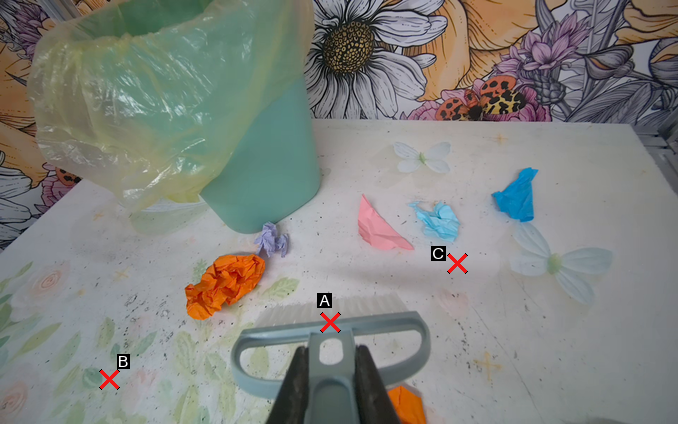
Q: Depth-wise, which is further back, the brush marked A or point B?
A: The farther one is point B.
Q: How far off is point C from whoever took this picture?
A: Maybe 31.7cm.
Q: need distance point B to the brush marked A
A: They're about 37.4cm apart.
